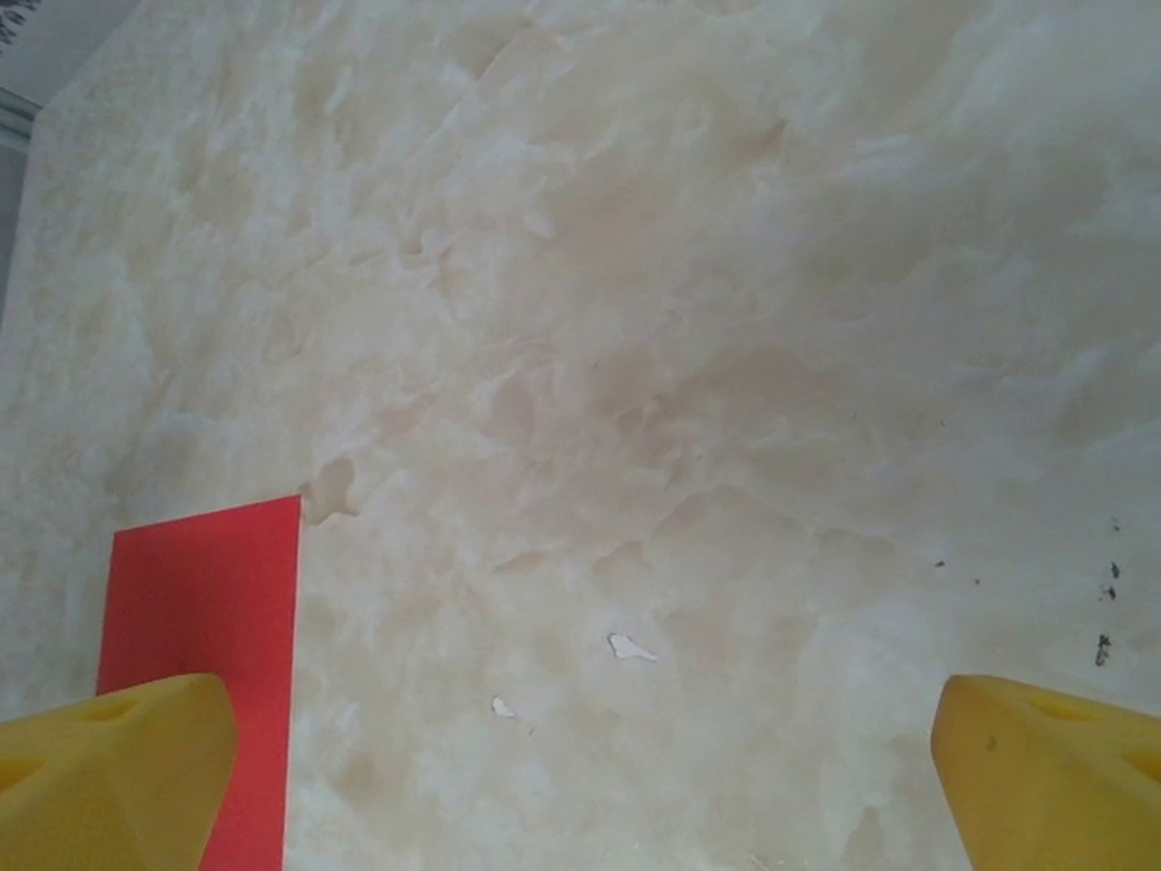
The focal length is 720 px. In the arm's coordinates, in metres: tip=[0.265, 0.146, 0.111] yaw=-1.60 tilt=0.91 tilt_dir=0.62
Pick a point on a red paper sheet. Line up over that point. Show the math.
Red paper sheet: pixel (204, 585)
Going straight down, the gripper lands at: (837, 665)
Gap right in the image ≈ -0.310 m
Gap up in the image ≈ 0.025 m
Image right, in the arm's axes = (cos(yaw), sin(yaw)) = (cos(-1.60), sin(-1.60)) = (-0.029, -1.000)
Image up, in the arm's axes = (-sin(yaw), cos(yaw)) = (1.000, -0.029)
Move = gap right · image right + gap up · image up = -0.310 · (-0.029, -1.000) + 0.025 · (1.000, -0.029) = (0.034, 0.309) m
Goal = tip + move = (0.265, 0.146) + (0.034, 0.309) = (0.299, 0.455) m
Length of the move = √(0.034² + 0.309²) = 0.311 m
Lined up before the move (within 0.02 m)? 0.311 ≥ 0.02, so no
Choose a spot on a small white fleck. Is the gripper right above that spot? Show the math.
Small white fleck: pixel (626, 648)
Going straight down, the gripper lands at: (837, 665)
Gap right in the image ≈ -0.061 m
Gap up in the image ≈ 0.002 m
Image right, in the arm's axes = (cos(yaw), sin(yaw)) = (cos(-1.60), sin(-1.60)) = (-0.029, -1.000)
Image up, in the arm's axes = (-sin(yaw), cos(yaw)) = (1.000, -0.029)
Move = gap right · image right + gap up · image up = -0.061 · (-0.029, -1.000) + 0.002 · (1.000, -0.029) = (0.004, 0.061) m
Goal = tip + move = (0.265, 0.146) + (0.004, 0.061) = (0.269, 0.207) m
Length of the move = √(0.004² + 0.061²) = 0.061 m
Lined up (within 0.02 m)? 0.061 ≥ 0.02, so no
